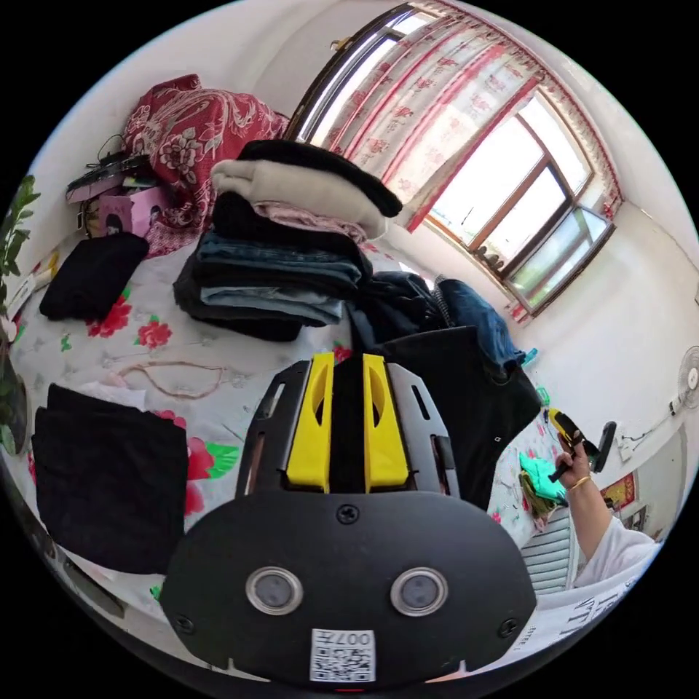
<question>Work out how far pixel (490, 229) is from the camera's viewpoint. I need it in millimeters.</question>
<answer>That's 1750 mm.</answer>
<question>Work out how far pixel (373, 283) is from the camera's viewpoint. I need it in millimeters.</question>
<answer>That's 683 mm.</answer>
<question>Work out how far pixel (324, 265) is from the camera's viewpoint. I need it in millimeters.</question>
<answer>That's 430 mm.</answer>
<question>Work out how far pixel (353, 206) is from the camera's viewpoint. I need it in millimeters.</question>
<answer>That's 388 mm.</answer>
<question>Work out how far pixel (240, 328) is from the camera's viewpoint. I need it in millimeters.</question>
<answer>That's 493 mm.</answer>
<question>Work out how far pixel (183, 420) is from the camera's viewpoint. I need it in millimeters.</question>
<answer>That's 311 mm.</answer>
